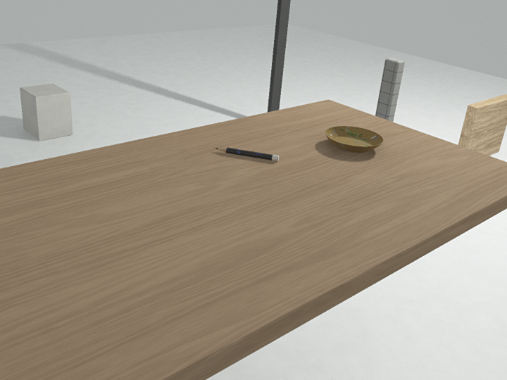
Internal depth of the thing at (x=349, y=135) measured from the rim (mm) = 16mm
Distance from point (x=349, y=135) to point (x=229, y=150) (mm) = 273mm
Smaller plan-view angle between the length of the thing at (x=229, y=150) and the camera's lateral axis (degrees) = 13°
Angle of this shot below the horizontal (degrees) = 25°
